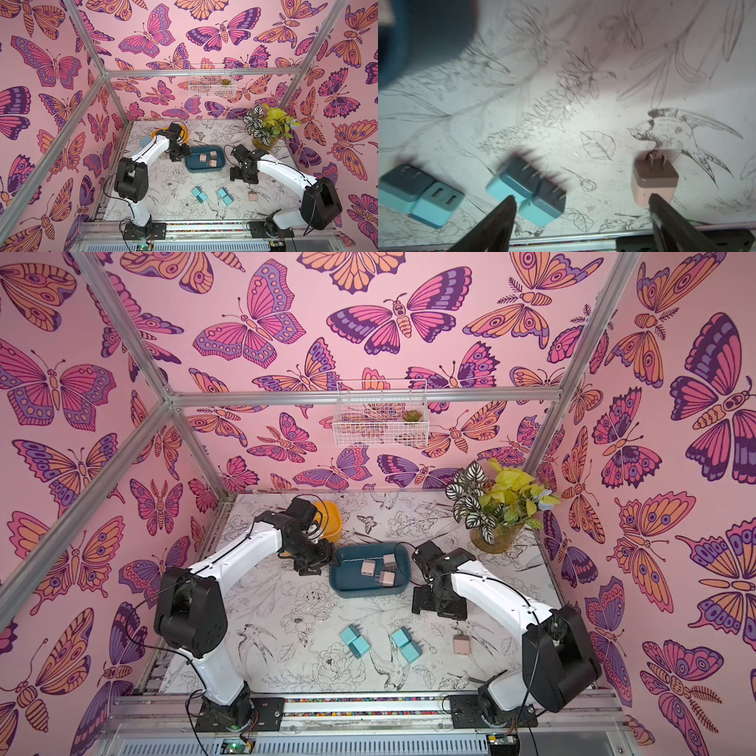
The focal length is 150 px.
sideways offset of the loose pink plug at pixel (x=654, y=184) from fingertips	Right by 0.074 meters.
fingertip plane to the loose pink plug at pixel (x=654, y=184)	0.048 meters.
